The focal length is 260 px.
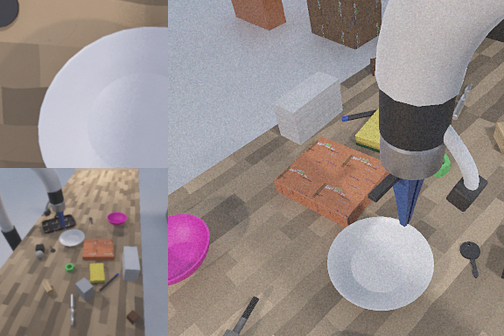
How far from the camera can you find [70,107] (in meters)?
0.185

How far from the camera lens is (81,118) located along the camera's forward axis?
19.2cm

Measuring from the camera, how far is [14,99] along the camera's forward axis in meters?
0.198

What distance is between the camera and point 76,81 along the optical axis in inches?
6.95

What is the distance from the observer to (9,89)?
19.7 cm
